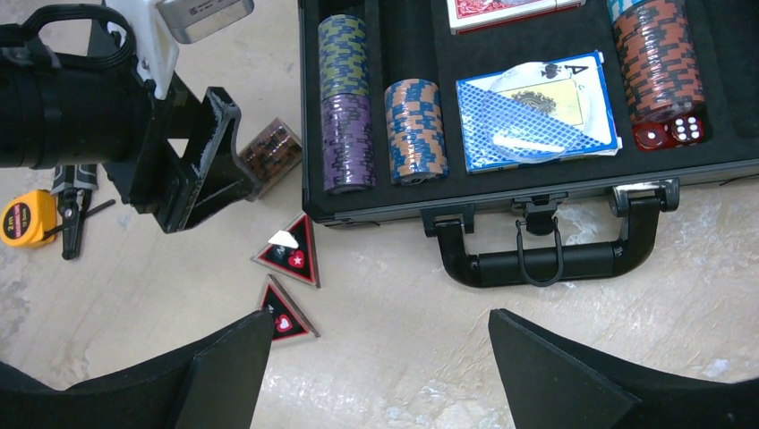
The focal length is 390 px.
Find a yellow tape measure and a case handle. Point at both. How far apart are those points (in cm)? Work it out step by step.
Yellow tape measure: at (29, 214), depth ≈ 40.9 cm
Case handle: at (599, 259), depth ≈ 25.9 cm
Offset across the image ≈ 52.4 cm
Depth offset = 40.9 - 25.9 = 15.0 cm
Distance = √(offset across the image² + depth offset²) = √(52.4² + 15.0²) = 54.5 cm
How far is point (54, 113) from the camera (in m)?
0.178
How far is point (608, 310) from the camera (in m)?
0.272
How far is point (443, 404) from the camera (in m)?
0.290
